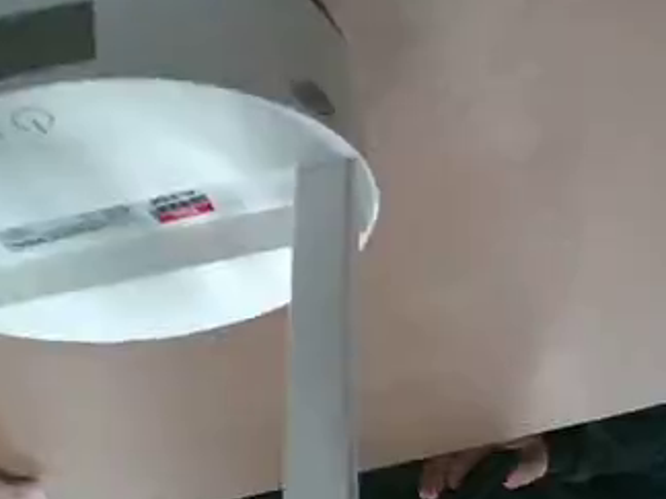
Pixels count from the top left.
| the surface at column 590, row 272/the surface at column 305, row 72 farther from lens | The surface at column 590, row 272. |
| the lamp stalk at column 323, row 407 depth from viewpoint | 5.8 inches. |
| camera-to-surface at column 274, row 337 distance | 14.0 inches. |
